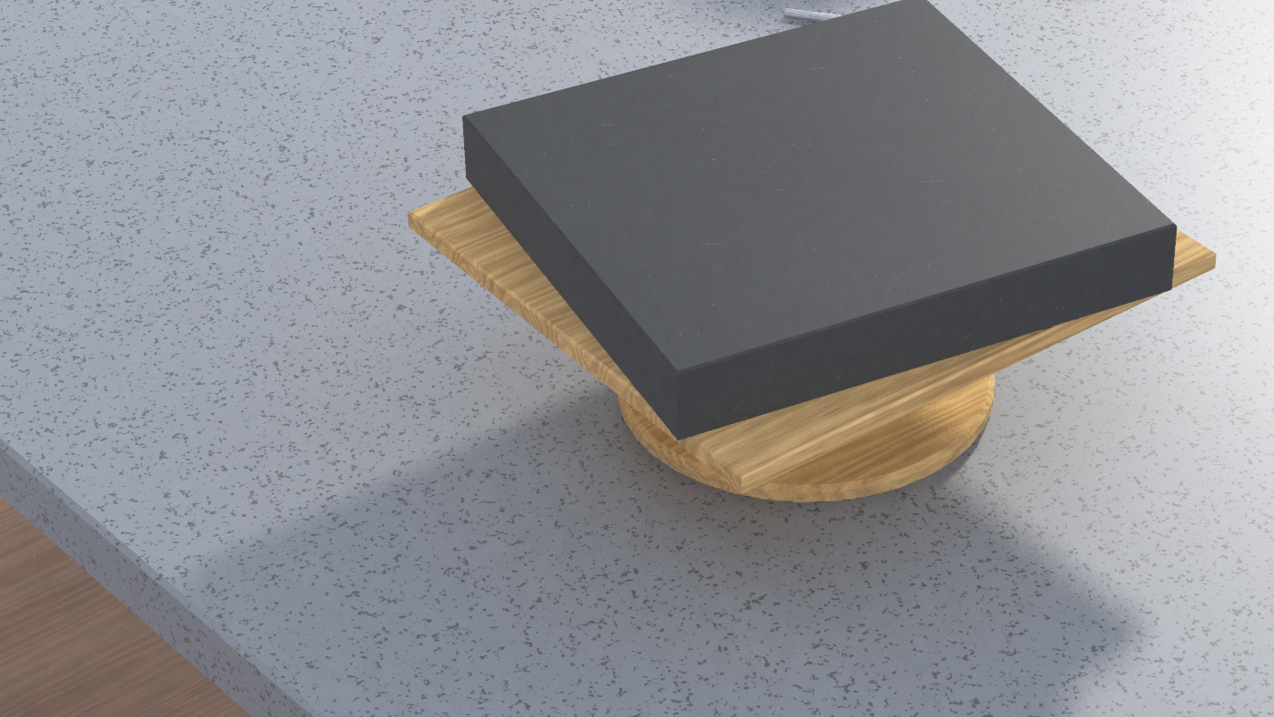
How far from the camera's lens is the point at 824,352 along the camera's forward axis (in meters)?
1.095

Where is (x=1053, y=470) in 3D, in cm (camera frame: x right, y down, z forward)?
(14.7, 4.0, 118.4)

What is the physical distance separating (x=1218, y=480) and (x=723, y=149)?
0.684 ft

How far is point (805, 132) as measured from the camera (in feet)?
3.893

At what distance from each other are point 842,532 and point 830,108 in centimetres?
15.5

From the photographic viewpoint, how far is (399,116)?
138.8 centimetres

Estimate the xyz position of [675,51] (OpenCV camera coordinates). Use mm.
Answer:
(16, -130, 1425)

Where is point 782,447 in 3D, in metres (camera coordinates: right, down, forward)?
(0.047, 0.029, 1.084)

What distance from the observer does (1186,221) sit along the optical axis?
1.311m

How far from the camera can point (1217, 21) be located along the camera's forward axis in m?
1.435

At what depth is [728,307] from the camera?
1.100 metres

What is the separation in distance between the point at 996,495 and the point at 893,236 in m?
0.106

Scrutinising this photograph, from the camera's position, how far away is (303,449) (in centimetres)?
120.5

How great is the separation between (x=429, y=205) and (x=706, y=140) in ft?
0.339

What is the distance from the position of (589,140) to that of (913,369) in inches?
5.97

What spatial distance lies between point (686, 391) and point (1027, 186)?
15.7 cm

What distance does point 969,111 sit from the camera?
119.5 centimetres

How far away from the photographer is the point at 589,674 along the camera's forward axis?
43.38 inches

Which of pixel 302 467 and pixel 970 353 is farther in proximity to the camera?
pixel 302 467
